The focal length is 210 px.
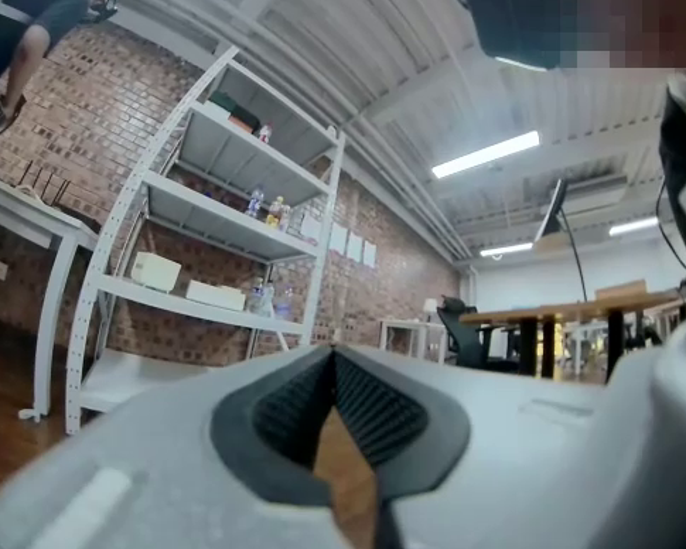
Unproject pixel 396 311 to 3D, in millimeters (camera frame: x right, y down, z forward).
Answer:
(743, 525, 2976)

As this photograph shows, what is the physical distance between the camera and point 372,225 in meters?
2.678

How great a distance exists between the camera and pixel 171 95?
0.972 meters

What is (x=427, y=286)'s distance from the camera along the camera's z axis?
3841mm

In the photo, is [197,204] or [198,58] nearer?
[197,204]

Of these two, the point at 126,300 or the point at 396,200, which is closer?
the point at 126,300

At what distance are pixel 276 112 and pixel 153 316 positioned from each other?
1.535m

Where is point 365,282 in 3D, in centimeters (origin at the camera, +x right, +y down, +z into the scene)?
(26.3, 9.2, 250.1)

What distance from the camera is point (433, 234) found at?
4.201 m

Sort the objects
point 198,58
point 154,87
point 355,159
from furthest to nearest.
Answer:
point 355,159 > point 198,58 > point 154,87

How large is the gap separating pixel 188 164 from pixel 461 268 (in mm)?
5867

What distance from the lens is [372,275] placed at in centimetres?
261.0

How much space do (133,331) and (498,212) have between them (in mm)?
5319

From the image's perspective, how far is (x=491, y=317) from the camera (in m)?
0.684

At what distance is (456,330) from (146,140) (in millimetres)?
2761

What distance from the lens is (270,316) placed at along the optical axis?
1.158 meters

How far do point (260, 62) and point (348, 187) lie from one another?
161.8 cm

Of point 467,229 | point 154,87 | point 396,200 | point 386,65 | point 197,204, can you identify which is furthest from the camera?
point 467,229

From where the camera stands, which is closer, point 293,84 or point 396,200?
point 293,84

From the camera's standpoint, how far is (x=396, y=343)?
2.898 meters

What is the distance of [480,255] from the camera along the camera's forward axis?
4.945 meters

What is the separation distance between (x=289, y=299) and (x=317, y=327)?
88.6 cm

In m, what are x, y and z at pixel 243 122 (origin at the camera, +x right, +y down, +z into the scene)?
(-0.514, -0.793, 0.874)
